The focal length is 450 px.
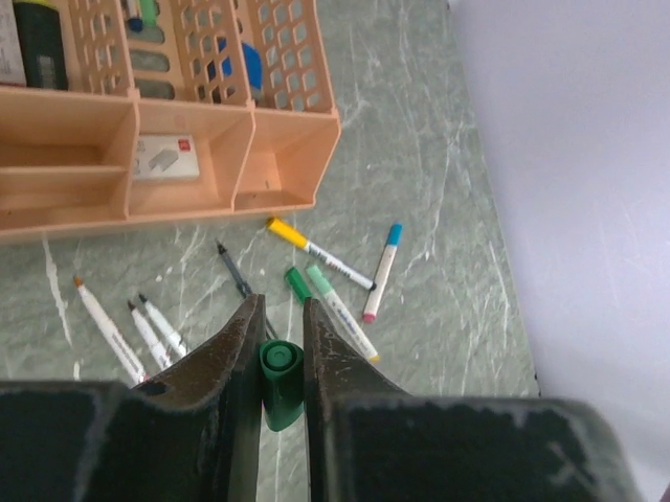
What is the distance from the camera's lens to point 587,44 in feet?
2.070

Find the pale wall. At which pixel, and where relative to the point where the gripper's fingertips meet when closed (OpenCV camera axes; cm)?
(618,208), offset (40.1, -7.6, 48.9)

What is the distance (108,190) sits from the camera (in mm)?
294

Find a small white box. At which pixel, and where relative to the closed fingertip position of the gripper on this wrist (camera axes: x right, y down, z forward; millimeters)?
(164, 158), offset (-102, -82, 156)

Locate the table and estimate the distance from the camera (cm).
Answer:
[450,345], 56.5 cm

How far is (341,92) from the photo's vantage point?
501 millimetres

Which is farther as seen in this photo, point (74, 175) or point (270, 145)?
point (270, 145)

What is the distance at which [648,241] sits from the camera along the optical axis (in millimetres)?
618

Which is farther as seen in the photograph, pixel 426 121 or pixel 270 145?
pixel 426 121

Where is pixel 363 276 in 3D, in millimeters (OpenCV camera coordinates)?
(29, 26, 468)

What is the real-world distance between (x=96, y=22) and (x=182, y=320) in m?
0.219

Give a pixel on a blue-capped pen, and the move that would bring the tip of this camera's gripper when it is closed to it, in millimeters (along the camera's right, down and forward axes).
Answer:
(381, 274), offset (64, 7, 340)

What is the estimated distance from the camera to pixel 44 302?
0.914ft

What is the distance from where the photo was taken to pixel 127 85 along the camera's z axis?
0.252 meters

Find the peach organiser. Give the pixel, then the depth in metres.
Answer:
(179, 205), 0.325 metres

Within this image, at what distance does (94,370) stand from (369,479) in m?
0.317

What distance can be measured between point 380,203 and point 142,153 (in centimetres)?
28.6

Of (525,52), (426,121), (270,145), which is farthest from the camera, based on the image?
(525,52)

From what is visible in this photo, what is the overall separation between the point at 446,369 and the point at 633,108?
418mm

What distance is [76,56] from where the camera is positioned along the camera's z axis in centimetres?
30.8

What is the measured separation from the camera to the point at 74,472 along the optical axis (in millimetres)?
29

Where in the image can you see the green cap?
(281, 378)

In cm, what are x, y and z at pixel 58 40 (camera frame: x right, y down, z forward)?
(-18.8, -14.3, 29.3)
